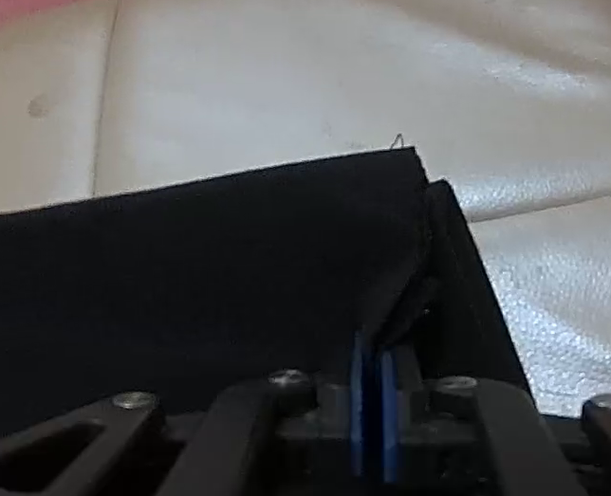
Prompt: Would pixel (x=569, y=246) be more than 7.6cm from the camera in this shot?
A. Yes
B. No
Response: A

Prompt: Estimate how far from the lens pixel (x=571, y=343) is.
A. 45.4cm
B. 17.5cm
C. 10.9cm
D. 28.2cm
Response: B

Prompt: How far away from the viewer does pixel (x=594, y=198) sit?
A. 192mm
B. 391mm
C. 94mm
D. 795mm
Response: A

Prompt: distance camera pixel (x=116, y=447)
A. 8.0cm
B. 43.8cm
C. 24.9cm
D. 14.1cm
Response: A

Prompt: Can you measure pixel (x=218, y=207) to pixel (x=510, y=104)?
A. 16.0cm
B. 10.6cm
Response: B

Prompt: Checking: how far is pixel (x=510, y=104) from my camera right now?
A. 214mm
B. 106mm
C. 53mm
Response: A

